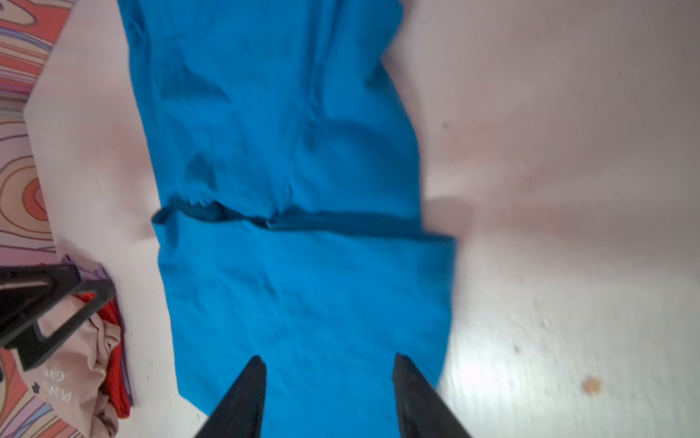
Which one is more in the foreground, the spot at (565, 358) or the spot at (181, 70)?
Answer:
the spot at (565, 358)
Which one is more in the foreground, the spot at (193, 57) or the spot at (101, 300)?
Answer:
the spot at (193, 57)
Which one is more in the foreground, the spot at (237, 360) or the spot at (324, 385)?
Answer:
the spot at (324, 385)
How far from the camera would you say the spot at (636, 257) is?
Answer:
approximately 0.107 m
